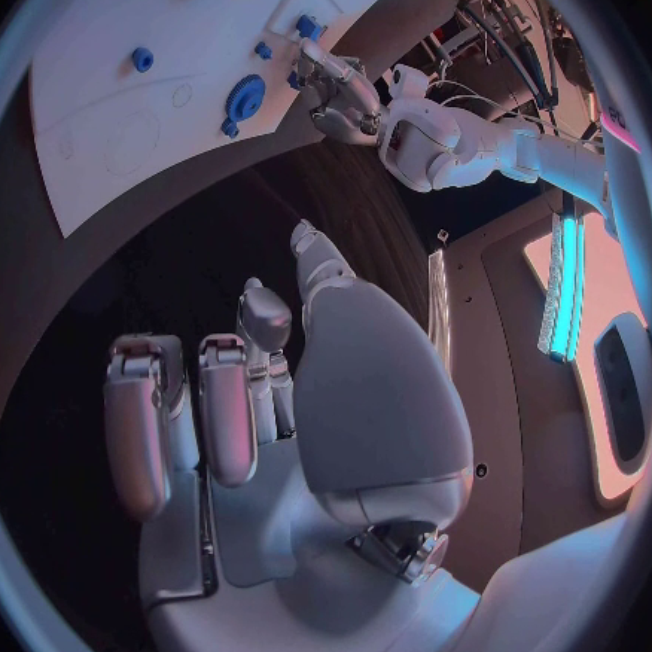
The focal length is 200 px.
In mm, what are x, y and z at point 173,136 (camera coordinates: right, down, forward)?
(-168, -172, 142)

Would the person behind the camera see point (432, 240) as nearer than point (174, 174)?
No

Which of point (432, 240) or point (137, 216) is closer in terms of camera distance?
point (137, 216)

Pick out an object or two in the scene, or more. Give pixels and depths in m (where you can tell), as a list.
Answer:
- gear [243,100]: 0.177 m
- board [104,128]

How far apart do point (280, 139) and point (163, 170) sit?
34.5 centimetres

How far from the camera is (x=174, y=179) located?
0.689ft

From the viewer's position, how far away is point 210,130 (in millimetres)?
189

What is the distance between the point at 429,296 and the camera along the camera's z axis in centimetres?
207.8

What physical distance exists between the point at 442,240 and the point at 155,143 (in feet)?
10.355

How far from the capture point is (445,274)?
2223mm

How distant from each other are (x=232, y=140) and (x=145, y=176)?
6.30 inches

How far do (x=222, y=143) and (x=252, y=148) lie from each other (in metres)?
0.140

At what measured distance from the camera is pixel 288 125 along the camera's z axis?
386mm

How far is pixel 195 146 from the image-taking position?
0.620ft

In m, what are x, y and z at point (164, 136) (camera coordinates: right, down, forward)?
(-0.171, -0.165, 0.131)

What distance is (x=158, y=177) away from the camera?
6.97 inches

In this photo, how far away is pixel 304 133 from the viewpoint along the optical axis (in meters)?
0.495
